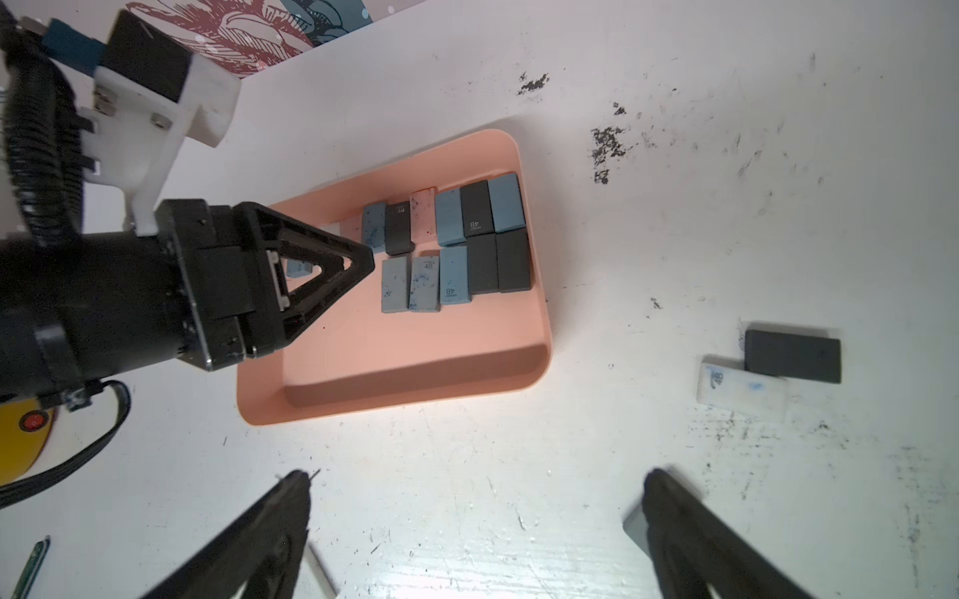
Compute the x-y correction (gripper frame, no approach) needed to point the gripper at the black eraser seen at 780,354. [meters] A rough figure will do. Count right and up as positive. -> +0.19, -0.03
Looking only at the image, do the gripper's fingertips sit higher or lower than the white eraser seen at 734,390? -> lower
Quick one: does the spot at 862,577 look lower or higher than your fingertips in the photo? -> lower
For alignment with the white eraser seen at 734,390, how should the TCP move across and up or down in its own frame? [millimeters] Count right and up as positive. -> +160, -55
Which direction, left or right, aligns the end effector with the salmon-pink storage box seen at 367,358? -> left
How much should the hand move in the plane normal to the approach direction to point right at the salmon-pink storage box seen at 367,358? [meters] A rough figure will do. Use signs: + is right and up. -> -0.10, -0.09
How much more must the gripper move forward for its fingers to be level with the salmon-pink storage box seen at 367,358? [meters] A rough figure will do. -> 0.18
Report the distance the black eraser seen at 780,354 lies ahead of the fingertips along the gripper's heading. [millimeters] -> 110
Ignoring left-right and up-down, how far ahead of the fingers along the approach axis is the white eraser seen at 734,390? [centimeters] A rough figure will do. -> 10
